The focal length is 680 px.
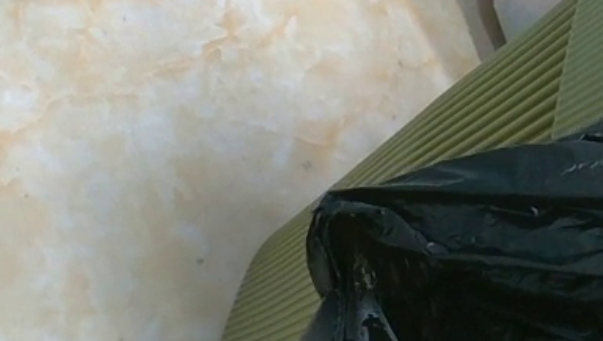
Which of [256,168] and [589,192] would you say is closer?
[589,192]

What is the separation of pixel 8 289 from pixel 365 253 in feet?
0.902

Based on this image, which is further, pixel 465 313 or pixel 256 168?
pixel 256 168

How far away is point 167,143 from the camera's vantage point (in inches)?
16.46

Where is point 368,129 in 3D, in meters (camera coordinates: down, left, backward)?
(-0.029, -0.049, -0.488)

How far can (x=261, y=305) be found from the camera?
360 millimetres

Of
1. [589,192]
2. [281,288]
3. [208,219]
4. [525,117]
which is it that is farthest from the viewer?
[208,219]

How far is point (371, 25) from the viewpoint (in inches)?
20.56

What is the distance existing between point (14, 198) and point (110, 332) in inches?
3.42

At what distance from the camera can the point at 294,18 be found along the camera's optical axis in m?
0.491

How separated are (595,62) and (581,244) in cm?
6.5

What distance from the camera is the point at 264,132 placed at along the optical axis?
450 mm

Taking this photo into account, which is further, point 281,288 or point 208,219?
point 208,219

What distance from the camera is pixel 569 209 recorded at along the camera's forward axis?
0.121 m

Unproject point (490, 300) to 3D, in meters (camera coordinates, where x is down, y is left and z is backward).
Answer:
(0.025, -0.036, -0.125)

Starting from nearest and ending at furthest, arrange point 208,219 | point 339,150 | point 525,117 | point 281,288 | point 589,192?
point 589,192 < point 525,117 < point 281,288 < point 208,219 < point 339,150

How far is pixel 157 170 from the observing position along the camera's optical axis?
1.344 feet

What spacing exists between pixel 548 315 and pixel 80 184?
1.035ft

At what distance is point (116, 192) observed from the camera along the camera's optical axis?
1.294 ft

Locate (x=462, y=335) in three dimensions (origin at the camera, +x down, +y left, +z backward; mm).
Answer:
(32, -31, -129)

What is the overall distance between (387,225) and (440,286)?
0.62 inches

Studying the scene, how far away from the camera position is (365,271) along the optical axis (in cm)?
13.6
